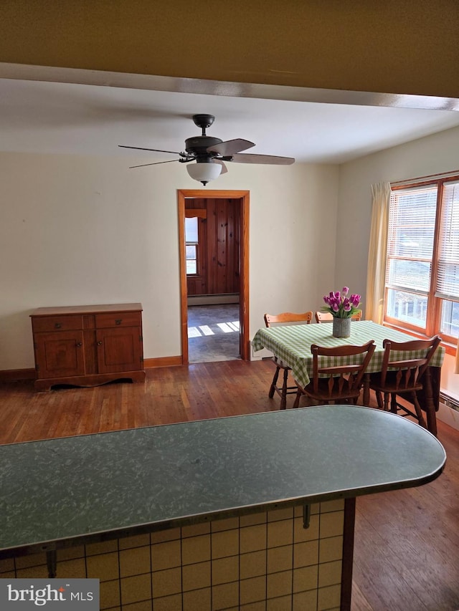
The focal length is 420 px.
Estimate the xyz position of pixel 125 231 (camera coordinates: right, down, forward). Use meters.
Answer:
(-1.21, -0.86, 4.87)

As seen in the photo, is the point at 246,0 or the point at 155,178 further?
the point at 155,178

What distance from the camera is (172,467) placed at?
1.22 metres

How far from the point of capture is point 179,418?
3727 mm

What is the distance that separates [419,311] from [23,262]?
13.8 feet

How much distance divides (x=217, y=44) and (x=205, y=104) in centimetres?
138

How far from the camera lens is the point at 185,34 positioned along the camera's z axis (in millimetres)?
1433

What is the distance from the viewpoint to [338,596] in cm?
140

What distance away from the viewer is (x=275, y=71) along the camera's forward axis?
1.51 meters

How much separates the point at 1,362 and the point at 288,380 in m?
3.24

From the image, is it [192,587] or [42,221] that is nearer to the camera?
[192,587]

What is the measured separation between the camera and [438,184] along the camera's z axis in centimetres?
370

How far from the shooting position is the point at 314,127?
3.42 metres

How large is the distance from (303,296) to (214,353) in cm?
144

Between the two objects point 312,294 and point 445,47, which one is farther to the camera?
point 312,294

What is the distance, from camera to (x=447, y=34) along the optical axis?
1.61m

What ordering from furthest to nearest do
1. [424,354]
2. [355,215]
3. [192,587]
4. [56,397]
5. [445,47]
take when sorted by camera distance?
[355,215], [56,397], [424,354], [445,47], [192,587]

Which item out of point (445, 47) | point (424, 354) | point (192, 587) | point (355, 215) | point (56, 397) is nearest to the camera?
point (192, 587)

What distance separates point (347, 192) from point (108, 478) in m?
4.87

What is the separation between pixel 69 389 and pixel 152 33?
3.83 m

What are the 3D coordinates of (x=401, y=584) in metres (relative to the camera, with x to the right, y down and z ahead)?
(0.80, 1.29, 1.93)

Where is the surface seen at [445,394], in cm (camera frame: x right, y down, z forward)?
(189, 78, 364)

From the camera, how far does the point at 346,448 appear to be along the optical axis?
4.32 feet
